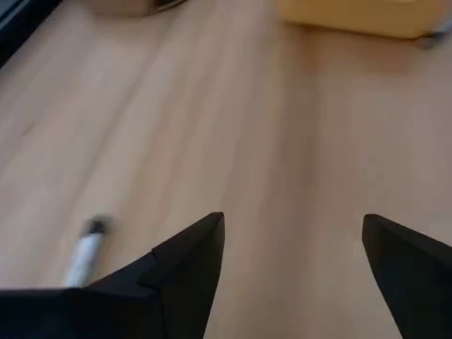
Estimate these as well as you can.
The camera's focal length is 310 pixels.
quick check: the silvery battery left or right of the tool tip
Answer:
Left.
